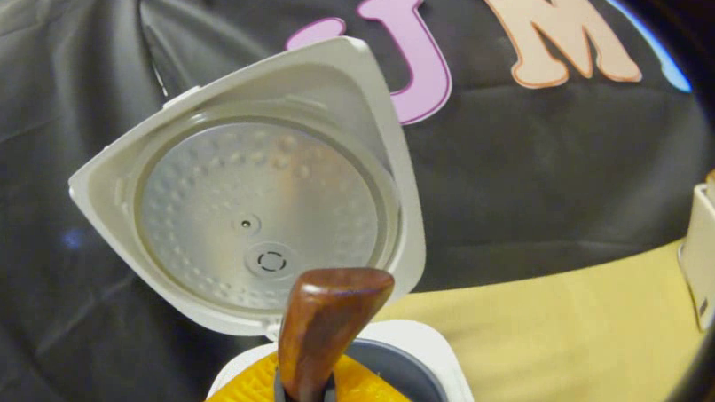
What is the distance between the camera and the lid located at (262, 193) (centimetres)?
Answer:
The lid located at (262, 193) sits about 16 centimeters away.
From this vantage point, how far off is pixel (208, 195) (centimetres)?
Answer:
I'd say 16 centimeters.
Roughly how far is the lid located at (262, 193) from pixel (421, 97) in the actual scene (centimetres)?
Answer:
They're about 42 centimeters apart.
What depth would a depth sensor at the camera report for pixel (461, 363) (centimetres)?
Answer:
It's 31 centimeters away.
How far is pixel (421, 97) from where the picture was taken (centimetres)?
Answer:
I'd estimate 49 centimeters.
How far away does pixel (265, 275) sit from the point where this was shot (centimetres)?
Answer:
About 19 centimeters.
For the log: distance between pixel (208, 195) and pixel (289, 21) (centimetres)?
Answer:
Just about 52 centimeters.
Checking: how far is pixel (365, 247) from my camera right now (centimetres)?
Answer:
Looks like 19 centimeters.
